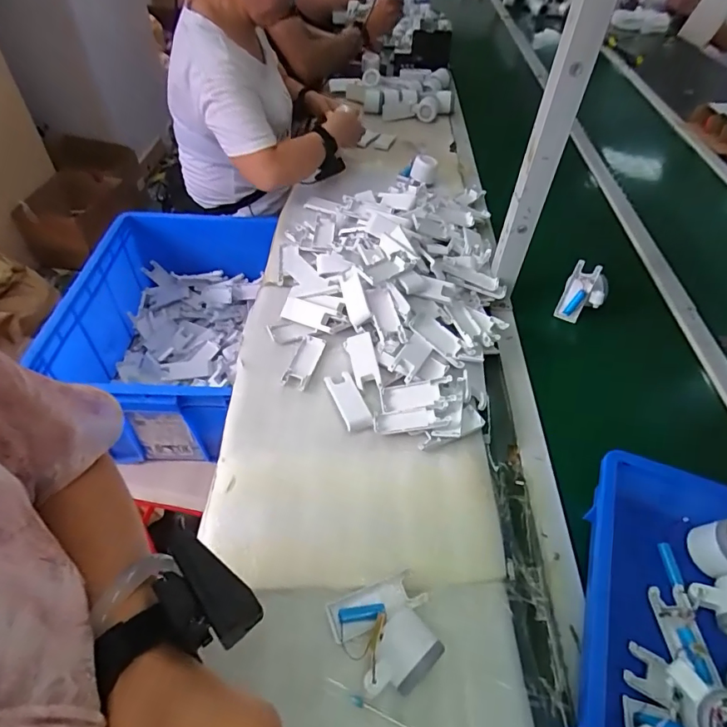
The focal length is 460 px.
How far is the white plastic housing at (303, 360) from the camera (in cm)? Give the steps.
Opposite edges: (321, 338), (296, 387)
Actual span ≈ 8.5 cm
Apparent span = √((321 − 296)² + (387 − 338)²) = 55 px
Depth = focal length × actual span / apparent span = 460 × 8.5 / 55 = 71.1 cm
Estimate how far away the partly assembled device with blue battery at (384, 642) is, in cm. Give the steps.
Opposite edges: (369, 586), (408, 694)
Actual span ≈ 11.5 cm
Apparent span = √((408 − 369)² + (694 − 586)²) = 115 px
Depth = focal length × actual span / apparent span = 460 × 11.5 / 115 = 46.0 cm
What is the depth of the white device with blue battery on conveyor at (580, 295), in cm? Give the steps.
Opposite edges: (597, 265), (572, 323)
Actual span ≈ 11.1 cm
Apparent span = √((597 − 572)² + (323 − 265)²) = 63 px
Depth = focal length × actual span / apparent span = 460 × 11.1 / 63 = 81.0 cm
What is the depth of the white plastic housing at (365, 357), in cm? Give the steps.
Opposite edges: (361, 332), (379, 388)
Actual span ≈ 9.0 cm
Apparent span = √((379 − 361)² + (388 − 332)²) = 59 px
Depth = focal length × actual span / apparent span = 460 × 9.0 / 59 = 70.2 cm
